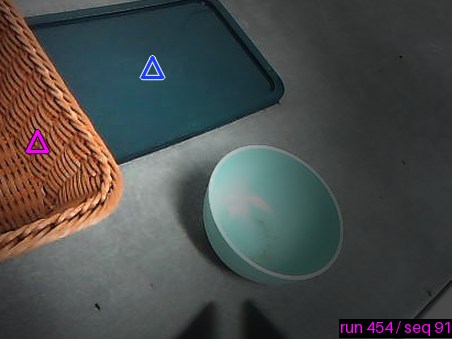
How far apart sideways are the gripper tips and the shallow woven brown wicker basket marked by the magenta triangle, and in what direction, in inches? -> left 5.6 in
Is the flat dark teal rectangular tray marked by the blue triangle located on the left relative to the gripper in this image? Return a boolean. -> true
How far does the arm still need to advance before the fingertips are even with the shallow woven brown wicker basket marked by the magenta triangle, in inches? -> around 9.9 in
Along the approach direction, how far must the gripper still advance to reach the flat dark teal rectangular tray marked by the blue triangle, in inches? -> around 15.6 in
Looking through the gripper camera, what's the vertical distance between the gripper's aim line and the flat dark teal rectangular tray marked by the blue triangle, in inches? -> up 0.7 in
